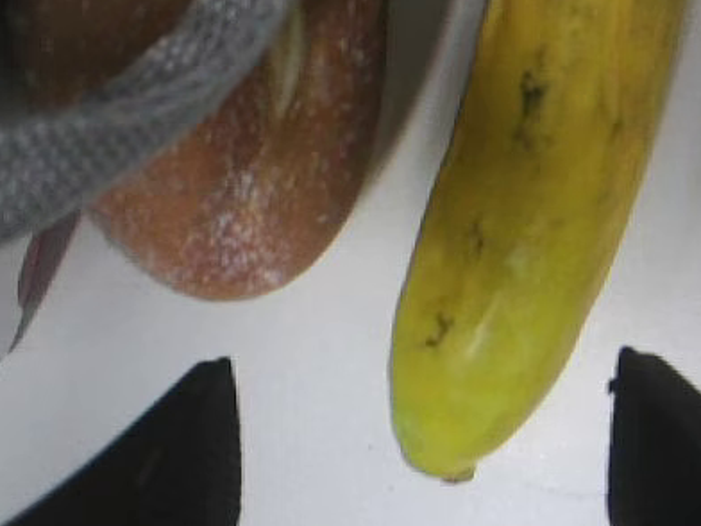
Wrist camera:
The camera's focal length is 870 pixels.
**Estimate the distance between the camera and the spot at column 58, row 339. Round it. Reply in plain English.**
26 cm.

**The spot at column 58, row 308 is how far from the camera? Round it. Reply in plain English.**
Around 26 cm.

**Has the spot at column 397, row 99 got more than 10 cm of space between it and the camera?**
yes

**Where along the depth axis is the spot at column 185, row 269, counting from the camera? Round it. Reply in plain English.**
Depth: 19 cm.

